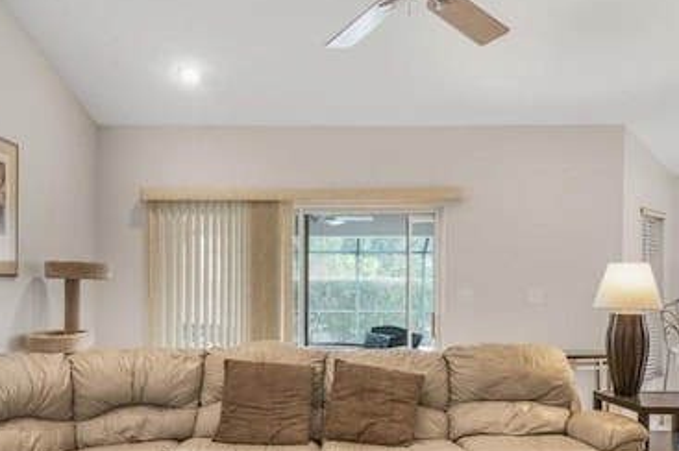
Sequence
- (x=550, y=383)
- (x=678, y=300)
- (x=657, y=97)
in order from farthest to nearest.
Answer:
(x=678, y=300)
(x=657, y=97)
(x=550, y=383)

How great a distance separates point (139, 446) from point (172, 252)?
2056 millimetres

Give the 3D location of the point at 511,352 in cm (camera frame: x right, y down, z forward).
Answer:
(105, 77, 332)

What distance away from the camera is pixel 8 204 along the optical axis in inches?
145

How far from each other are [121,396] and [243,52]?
7.64ft

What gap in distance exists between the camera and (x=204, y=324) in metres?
4.63

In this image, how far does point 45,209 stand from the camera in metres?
4.10

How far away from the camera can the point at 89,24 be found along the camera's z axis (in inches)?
153

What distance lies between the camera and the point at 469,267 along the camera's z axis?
448 centimetres

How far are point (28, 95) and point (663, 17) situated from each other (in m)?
3.97

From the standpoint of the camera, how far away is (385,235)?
478 centimetres

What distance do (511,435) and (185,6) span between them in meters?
3.15

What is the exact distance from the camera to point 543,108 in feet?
14.3

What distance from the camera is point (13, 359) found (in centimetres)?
295

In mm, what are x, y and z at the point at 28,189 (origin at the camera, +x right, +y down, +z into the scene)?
(-2002, -209, 3933)

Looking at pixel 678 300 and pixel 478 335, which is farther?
pixel 678 300

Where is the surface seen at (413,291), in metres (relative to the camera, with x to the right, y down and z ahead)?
(0.63, 0.56, 4.69)

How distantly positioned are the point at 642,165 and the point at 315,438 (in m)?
3.73

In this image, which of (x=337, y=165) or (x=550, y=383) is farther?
(x=337, y=165)

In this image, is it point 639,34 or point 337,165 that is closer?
point 639,34

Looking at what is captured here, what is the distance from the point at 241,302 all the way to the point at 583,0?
10.5ft

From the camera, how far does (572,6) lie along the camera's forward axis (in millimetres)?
3409

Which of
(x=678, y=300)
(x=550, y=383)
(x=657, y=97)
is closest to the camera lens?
(x=550, y=383)
